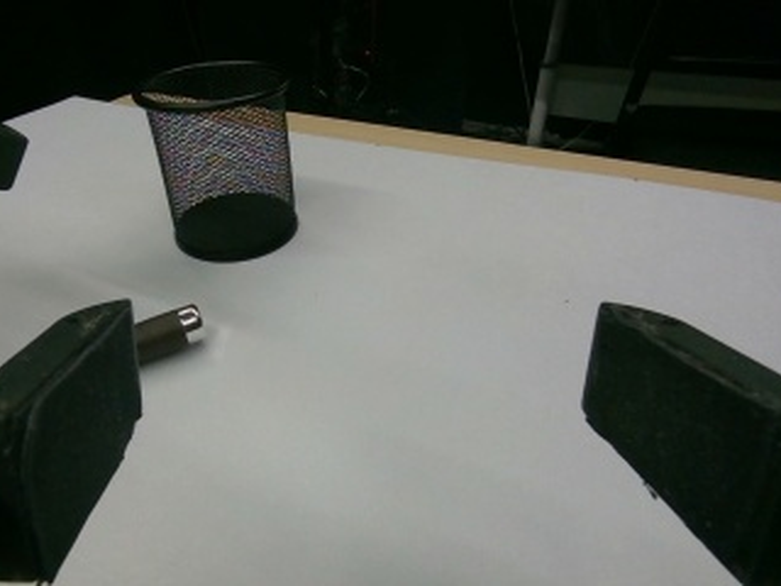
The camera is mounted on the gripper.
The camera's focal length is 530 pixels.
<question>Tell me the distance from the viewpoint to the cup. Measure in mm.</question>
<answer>290 millimeters</answer>
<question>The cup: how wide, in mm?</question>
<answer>75 millimeters</answer>
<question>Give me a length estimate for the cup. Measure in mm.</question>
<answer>124 millimeters</answer>
